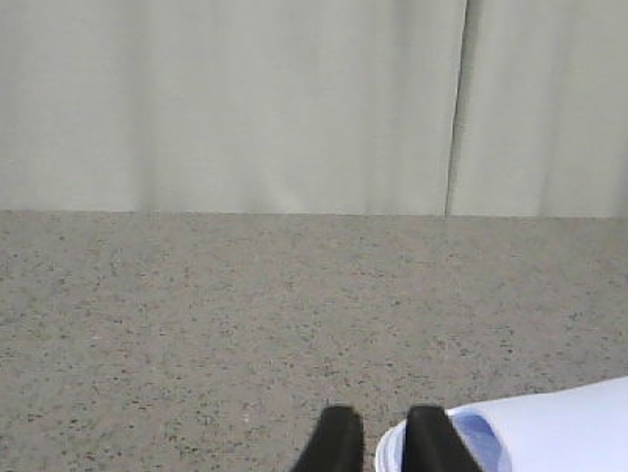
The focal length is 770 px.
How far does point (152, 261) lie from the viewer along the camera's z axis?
21.31 inches

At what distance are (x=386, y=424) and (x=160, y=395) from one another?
11.6 centimetres

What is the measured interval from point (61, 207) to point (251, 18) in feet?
0.66

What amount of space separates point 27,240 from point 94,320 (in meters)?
0.12

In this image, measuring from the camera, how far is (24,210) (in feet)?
1.96

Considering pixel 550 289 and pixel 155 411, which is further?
pixel 550 289

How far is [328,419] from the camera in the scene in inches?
4.18

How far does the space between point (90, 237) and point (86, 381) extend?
17.7cm

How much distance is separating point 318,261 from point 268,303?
0.250 ft

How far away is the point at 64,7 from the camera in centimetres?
55.0

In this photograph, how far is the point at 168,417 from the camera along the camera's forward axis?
0.39m

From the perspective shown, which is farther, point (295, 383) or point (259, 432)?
point (295, 383)

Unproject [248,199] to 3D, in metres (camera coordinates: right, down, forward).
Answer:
(-0.053, -0.029, 0.635)

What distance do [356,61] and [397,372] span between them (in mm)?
268

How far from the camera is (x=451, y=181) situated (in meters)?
0.66

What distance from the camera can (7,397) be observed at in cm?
39.4

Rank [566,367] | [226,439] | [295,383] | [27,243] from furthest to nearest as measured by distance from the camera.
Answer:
[27,243] → [566,367] → [295,383] → [226,439]

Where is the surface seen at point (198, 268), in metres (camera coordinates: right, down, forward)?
(-0.078, 0.022, 0.535)

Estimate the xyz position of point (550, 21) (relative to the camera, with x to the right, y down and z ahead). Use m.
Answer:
(0.193, -0.175, 0.619)

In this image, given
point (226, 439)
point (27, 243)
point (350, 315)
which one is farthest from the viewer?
point (27, 243)

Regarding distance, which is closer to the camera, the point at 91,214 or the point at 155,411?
the point at 155,411

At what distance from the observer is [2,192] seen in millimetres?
591

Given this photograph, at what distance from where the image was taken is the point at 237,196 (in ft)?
2.07
